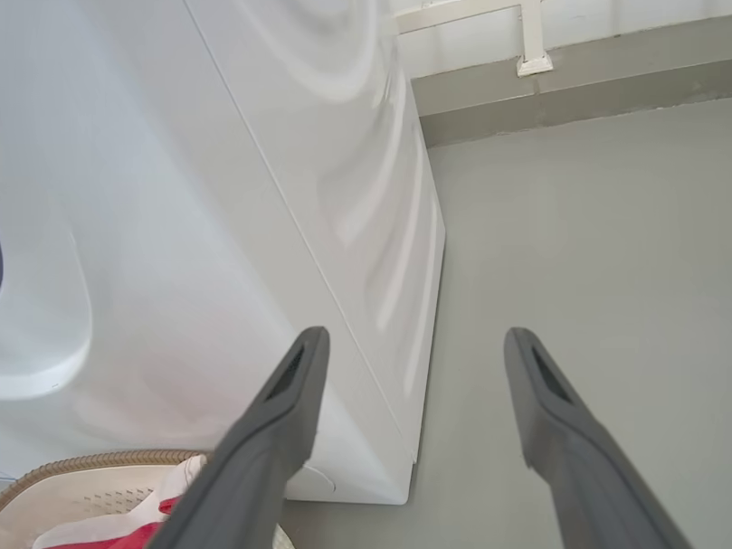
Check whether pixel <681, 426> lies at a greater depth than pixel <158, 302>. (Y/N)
Y.
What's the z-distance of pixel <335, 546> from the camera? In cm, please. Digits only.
41.2
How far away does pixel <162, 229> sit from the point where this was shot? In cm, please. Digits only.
20.7
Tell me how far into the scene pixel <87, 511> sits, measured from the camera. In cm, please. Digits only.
42.7
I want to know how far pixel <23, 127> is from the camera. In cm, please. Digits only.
18.4
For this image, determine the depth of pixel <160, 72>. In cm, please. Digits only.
17.4
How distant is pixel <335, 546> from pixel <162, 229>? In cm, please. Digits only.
34.6
